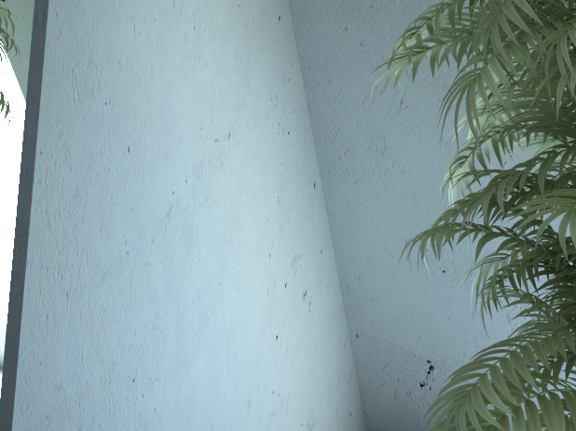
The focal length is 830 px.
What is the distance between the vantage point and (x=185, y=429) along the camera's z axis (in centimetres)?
213

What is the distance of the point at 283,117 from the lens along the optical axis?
99.3 inches

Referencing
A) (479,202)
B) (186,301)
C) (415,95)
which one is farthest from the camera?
(415,95)

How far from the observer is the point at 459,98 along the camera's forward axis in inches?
49.9

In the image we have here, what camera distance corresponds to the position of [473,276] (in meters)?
2.86

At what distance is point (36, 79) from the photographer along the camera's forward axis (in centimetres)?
153

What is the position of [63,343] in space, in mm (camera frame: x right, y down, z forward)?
(-436, 250, 1654)

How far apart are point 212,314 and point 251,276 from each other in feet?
0.76

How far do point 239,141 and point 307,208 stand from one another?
0.56 m

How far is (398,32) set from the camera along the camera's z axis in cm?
241

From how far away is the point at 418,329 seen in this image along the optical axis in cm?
311

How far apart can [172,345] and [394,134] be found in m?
1.03

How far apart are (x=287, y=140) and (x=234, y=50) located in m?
0.45

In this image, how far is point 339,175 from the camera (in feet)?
9.22

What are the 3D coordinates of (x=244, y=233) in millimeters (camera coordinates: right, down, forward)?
(-121, 49, 2344)

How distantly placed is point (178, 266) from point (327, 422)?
4.40 ft

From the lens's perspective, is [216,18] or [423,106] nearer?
[216,18]

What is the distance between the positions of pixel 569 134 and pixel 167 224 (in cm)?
95

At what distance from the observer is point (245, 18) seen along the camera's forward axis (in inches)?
88.1

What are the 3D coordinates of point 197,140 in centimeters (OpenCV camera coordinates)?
(-22, -19, 206)

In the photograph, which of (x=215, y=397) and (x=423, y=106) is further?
(x=423, y=106)

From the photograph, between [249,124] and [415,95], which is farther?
[415,95]

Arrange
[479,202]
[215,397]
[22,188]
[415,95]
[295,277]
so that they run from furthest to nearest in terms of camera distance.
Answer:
[295,277], [415,95], [215,397], [22,188], [479,202]
